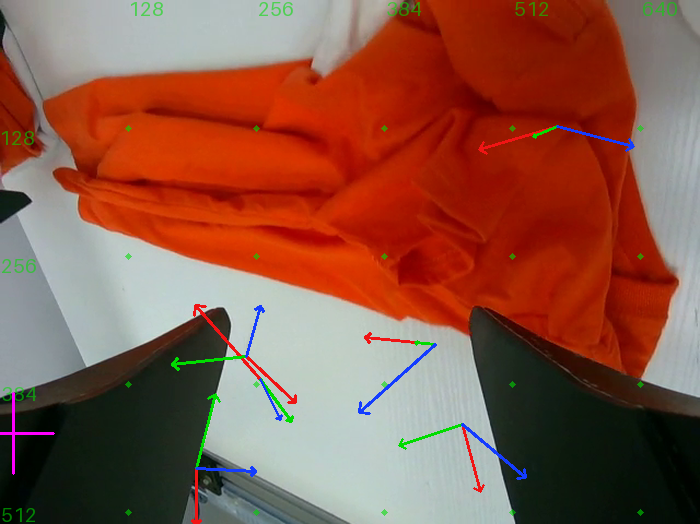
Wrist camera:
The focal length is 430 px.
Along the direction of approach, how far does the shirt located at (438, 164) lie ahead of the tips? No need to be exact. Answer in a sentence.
The gripper's remaining advance to be level with the shirt located at (438, 164) is 88 millimetres.
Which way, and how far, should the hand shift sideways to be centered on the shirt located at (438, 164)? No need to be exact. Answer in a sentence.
The side-to-side move that centers the gripper on the shirt located at (438, 164) is 43 millimetres right.
